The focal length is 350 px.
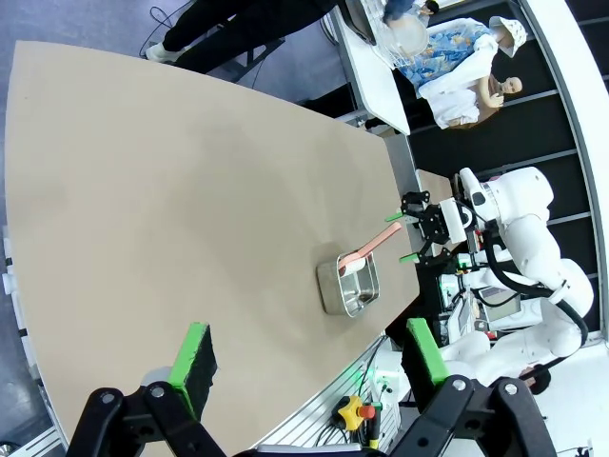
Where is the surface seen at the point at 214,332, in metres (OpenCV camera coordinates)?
(-0.122, 0.136, 0.451)

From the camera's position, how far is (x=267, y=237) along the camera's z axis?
0.587m

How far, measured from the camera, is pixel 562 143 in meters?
3.255

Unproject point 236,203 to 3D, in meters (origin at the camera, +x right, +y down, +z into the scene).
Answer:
(-0.107, -0.048, 0.540)

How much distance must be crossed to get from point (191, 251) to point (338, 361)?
40.4 cm

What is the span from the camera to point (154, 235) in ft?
1.329

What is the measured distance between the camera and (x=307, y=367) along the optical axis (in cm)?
59.9

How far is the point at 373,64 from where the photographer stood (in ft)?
4.874

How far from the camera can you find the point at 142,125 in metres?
0.414

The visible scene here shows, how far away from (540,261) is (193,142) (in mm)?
644

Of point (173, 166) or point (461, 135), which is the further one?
point (461, 135)

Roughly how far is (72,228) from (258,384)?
0.346 metres

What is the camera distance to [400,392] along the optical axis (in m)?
1.078

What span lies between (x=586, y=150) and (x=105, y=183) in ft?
14.967

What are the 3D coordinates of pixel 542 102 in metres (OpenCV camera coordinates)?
(2.976, -1.635, 3.350)

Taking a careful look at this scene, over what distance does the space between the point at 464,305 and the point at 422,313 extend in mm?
544

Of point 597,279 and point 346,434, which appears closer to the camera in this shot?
point 346,434

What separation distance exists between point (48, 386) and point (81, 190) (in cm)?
21.5

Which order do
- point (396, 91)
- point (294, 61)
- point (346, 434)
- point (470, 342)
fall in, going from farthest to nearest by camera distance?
point (294, 61) → point (396, 91) → point (470, 342) → point (346, 434)

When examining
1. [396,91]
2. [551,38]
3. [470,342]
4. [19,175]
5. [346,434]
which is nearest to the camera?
[19,175]

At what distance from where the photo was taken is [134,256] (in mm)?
376

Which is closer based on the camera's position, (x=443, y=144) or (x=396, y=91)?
(x=396, y=91)

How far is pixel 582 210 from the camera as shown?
10.489 feet
